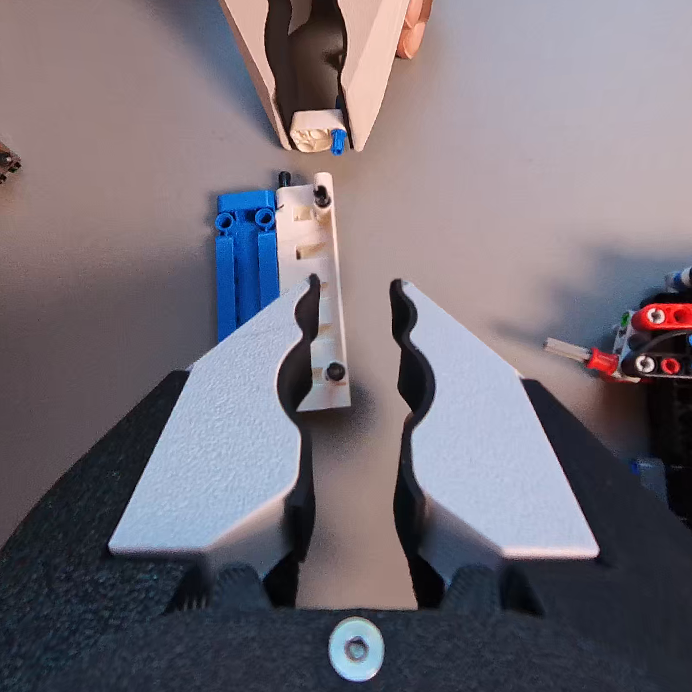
From this vantage point, how far off is the spot at pixel (98, 356)? Tell me briefly. 18.5 cm from the camera.
Please report the distance between the lens and the spot at pixel (383, 223). Tell me briefly. 18.3 cm from the camera.
Which is more close to camera, the spot at pixel (245, 32) or the spot at pixel (485, 352)? Answer in a sentence. That's the spot at pixel (485, 352).
Is the spot at pixel (229, 581) further back in the scene than the spot at pixel (279, 604)? no
I want to know how far the spot at pixel (252, 269) is from the camera. Tell me briefly. About 18.3 cm.
What's the distance between the spot at pixel (485, 352) and the spot at pixel (383, 223)? Tell me briefly. Roughly 9.8 cm in a straight line.
